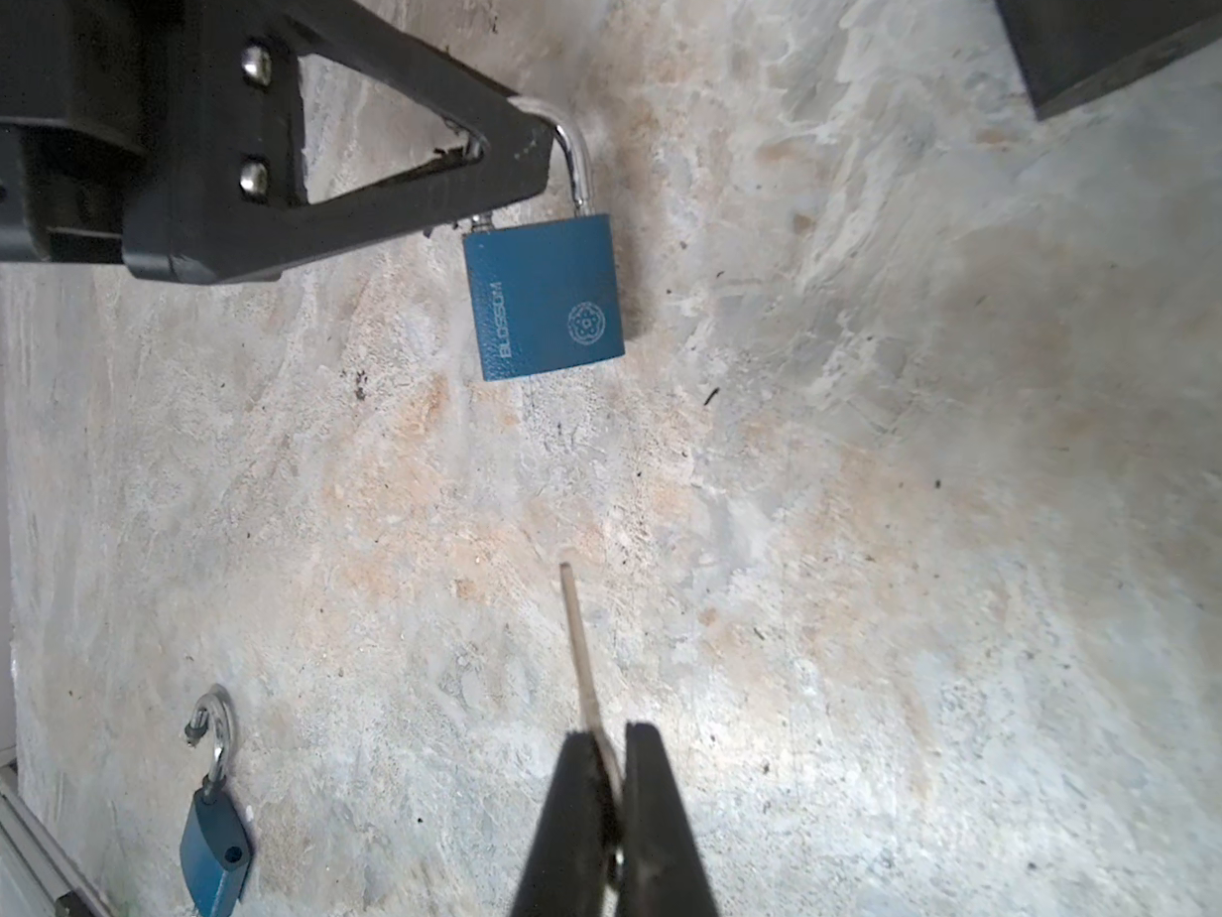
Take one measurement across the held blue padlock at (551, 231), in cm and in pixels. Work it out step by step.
Actual size ≈ 3.7 cm
Edge pixels: (464, 245), (608, 222)
Size in the image = √((608 − 464)² + (245 − 222)²) = 146 px
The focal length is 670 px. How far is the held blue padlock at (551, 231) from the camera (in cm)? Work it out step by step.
Distance from the camera = focal length × actual size / size in the image = 670 × 3.7 / 146 = 17.0 cm
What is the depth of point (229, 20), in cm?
13.1
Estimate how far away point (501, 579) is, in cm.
21.6
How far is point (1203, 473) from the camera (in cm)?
11.4
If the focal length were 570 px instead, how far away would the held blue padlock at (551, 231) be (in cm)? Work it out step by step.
Distance from the camera = focal length × actual size / size in the image = 570 × 3.7 / 146 = 14.4 cm
